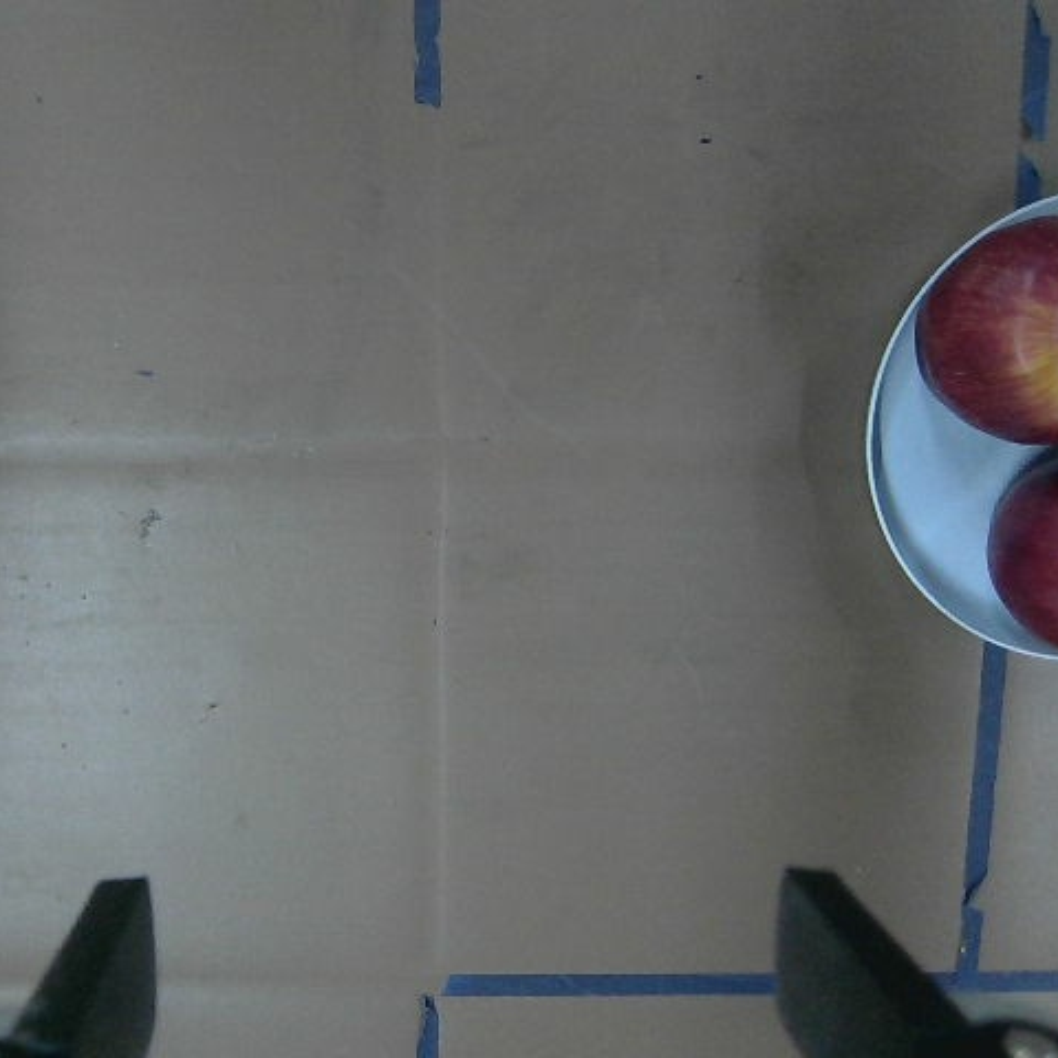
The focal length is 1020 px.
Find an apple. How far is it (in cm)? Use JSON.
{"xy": [999, 331], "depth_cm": 34.1}
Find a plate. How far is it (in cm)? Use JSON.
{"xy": [940, 474], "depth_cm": 40.7}
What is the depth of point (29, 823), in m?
0.443
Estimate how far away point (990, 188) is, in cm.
39.7
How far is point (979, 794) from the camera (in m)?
0.435
